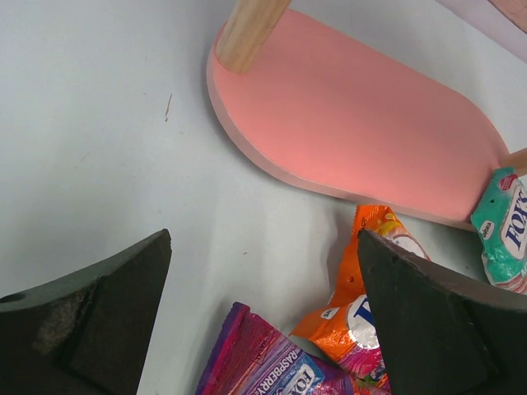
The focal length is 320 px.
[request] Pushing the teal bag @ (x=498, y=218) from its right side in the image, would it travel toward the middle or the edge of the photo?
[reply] the middle
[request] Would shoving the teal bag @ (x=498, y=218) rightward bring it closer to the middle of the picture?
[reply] no
